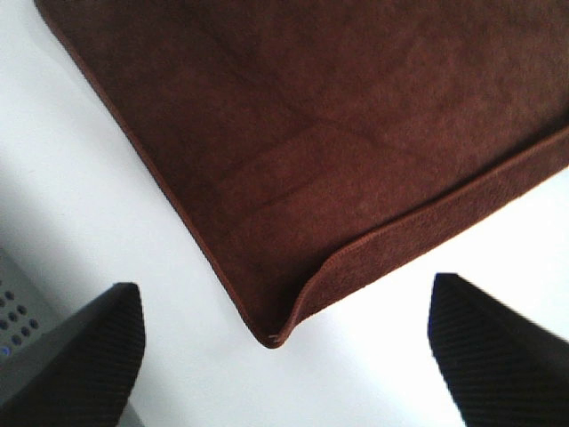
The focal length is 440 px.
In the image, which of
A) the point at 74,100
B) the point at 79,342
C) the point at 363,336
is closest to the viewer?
the point at 79,342

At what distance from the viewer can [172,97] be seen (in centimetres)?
26.1

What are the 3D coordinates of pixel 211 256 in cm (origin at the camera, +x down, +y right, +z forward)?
(4.0, -4.6, 27.9)

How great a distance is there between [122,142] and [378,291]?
189 millimetres

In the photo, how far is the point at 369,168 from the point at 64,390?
224 millimetres

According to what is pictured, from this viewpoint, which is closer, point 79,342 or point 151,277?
point 79,342

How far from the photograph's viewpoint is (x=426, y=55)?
268 millimetres

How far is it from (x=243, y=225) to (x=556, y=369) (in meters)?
0.22

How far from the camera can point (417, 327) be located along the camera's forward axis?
0.985ft

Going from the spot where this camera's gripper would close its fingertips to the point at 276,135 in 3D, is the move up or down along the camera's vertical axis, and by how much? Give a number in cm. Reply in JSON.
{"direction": "up", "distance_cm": 6.8}

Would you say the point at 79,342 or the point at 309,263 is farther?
the point at 309,263

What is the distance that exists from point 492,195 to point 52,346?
0.27 metres

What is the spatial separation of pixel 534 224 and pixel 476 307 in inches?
9.22

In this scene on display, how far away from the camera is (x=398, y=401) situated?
1.009 feet

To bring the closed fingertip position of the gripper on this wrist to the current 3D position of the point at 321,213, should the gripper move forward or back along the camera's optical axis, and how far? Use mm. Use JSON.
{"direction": "forward", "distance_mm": 158}

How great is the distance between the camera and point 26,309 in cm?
25.6

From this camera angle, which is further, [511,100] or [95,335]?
[511,100]

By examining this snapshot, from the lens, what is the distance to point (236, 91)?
0.26m

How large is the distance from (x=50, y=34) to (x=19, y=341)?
0.559ft

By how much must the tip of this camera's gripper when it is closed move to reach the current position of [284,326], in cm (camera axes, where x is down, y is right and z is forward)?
(5.1, 0.1, 15.5)

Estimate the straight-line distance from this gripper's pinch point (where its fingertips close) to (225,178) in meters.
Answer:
0.16

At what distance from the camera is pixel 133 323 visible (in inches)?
4.39

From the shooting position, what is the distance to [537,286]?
0.30 m

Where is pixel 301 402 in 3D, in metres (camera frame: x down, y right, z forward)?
(0.143, 0.013, 0.303)

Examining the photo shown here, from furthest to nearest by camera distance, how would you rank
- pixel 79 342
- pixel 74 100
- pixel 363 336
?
pixel 363 336 → pixel 74 100 → pixel 79 342

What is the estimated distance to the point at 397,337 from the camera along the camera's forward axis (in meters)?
0.30

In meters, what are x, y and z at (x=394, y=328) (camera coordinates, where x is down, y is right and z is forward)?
(0.091, 0.076, 0.299)
